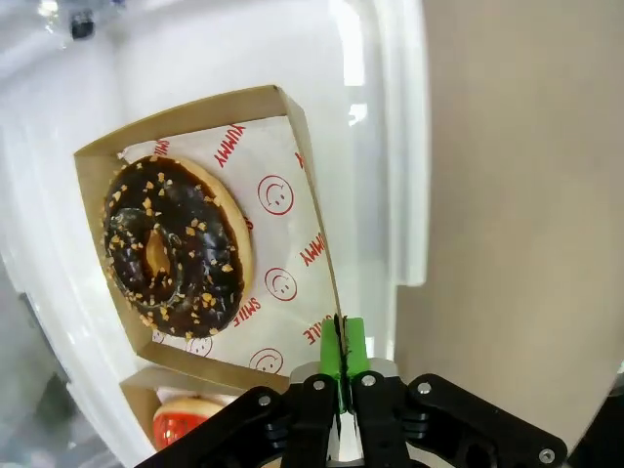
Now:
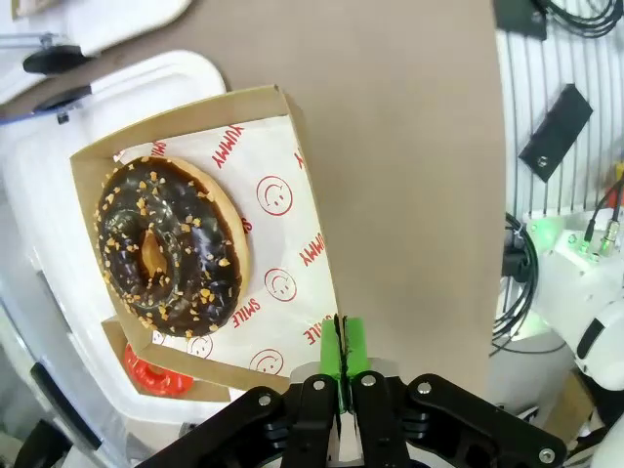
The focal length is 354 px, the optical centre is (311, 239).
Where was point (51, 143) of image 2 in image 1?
[53, 88]
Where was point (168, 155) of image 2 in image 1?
moved
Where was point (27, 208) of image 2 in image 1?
[9, 196]
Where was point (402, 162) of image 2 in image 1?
[605, 185]
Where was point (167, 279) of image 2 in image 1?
moved
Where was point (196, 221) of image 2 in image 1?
moved
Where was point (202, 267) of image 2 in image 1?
moved
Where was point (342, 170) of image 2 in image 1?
[545, 186]
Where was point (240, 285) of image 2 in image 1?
moved
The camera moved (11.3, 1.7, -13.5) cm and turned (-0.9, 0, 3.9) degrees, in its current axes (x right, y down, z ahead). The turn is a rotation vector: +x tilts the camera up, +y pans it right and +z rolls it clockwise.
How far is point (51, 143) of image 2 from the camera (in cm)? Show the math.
Same point in image 1: (53, 88)
Lens distortion: too large to triangulate
Estimated depth ≈ 30.0 cm
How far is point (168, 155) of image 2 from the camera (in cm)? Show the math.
Same point in image 1: it moved, so can't triangulate
Estimated depth ≈ 16.2 cm
